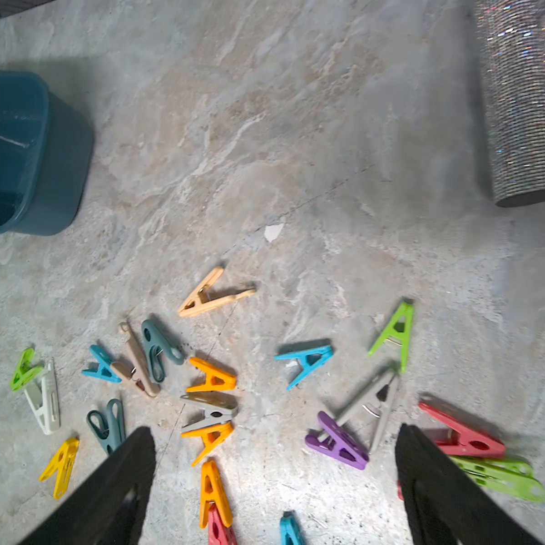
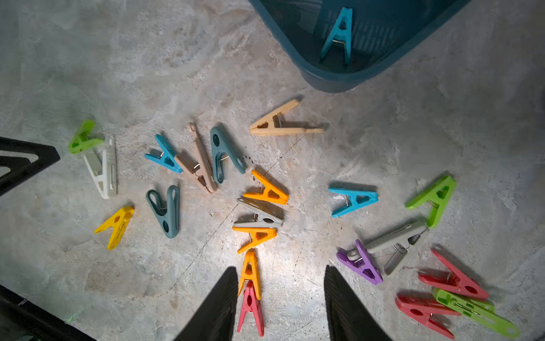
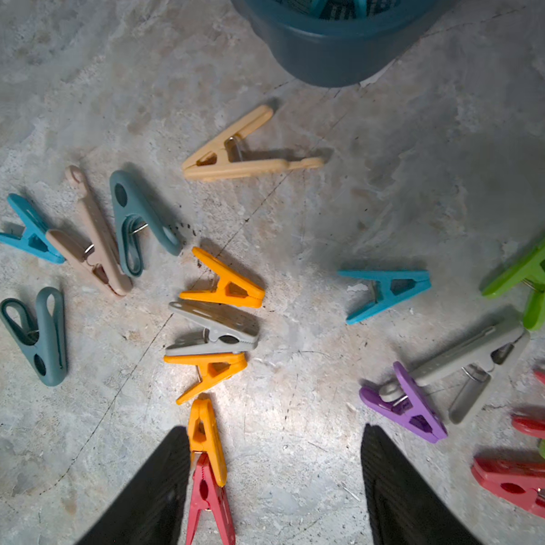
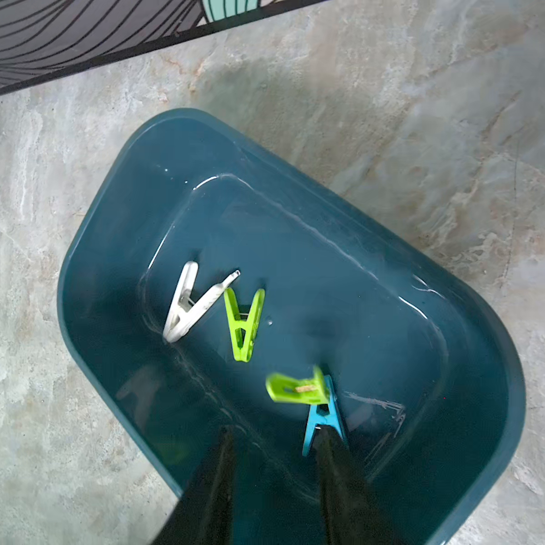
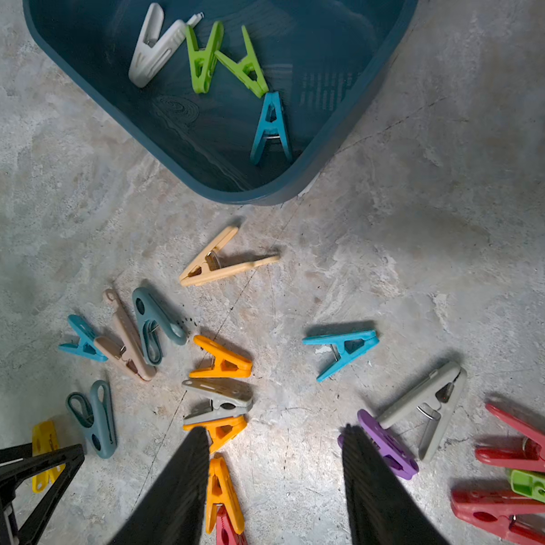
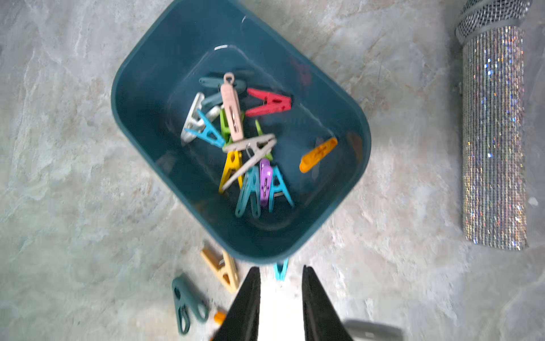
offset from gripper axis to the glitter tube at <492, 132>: 193 mm right, 39 mm up
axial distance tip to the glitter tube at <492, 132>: 104 mm
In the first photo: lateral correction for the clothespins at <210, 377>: left
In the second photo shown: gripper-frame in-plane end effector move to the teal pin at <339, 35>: 63 mm right, 114 mm up
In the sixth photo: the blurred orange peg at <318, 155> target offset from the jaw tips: 46 mm right, 6 mm up, 133 mm forward
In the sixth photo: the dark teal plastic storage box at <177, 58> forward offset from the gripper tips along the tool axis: 210 mm
